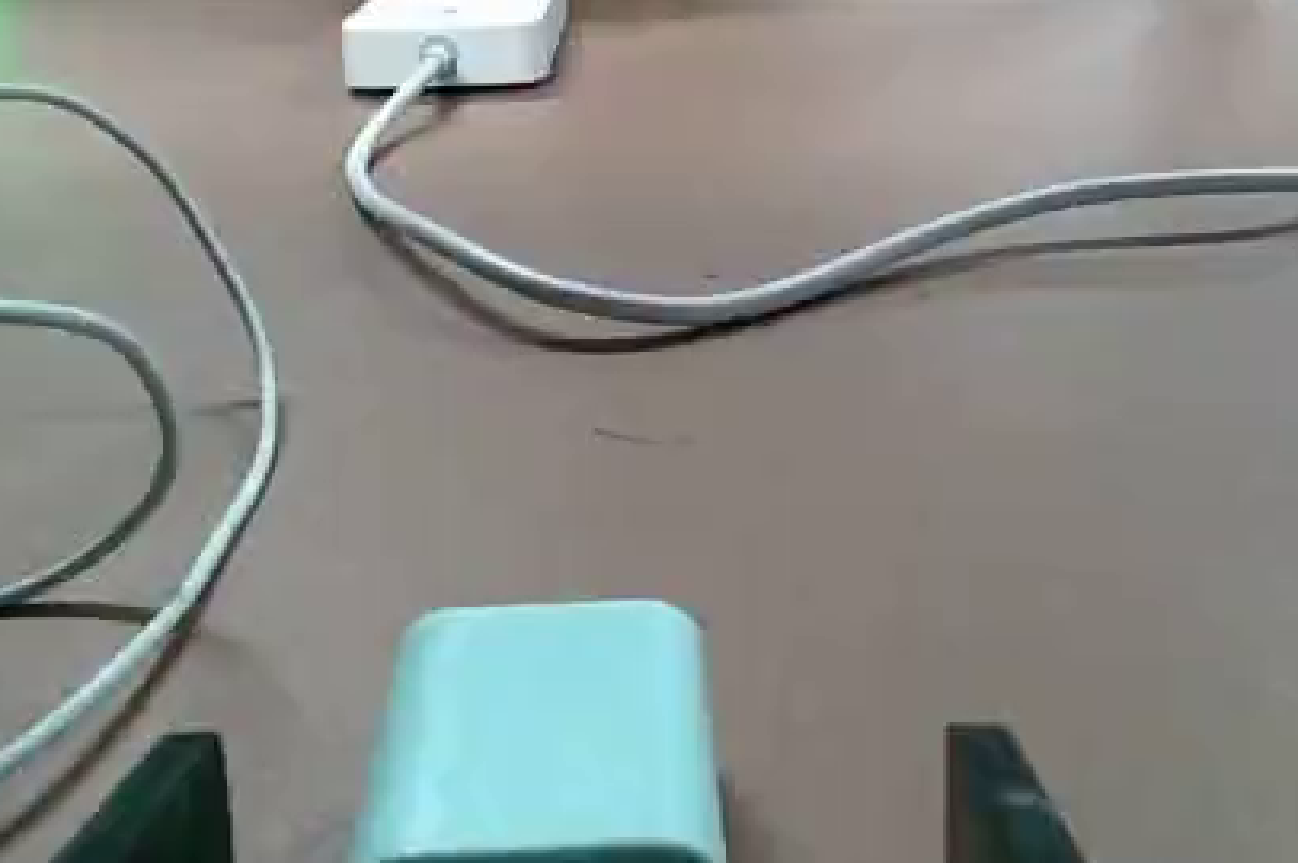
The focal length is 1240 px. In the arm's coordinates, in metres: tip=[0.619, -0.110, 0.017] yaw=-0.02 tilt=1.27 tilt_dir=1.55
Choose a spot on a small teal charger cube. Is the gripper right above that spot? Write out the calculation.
Small teal charger cube: at (535, 791)
Spot straight below the gripper: (598, 739)
Gap right in the image ≈ -0.006 m
Gap up in the image ≈ -0.017 m
Image right, in the arm's axes = (cos(yaw), sin(yaw)) = (cos(-0.02), sin(-0.02)) = (1.000, -0.020)
Image up, in the arm's axes = (-sin(yaw), cos(yaw)) = (0.020, 1.000)
Move = gap right × image right + gap up × image up = -0.006 × (1.000, -0.020) + (-0.017) × (0.020, 1.000) = (-0.006, -0.017) m
Target = tip + move = (0.619, -0.110) + (-0.006, -0.017) = (0.613, -0.127) m
Length of the move = √((-0.006)² + (-0.017)²) = 0.018 m
Lined up (within 0.02 m)? 0.018 < 0.02, so yes
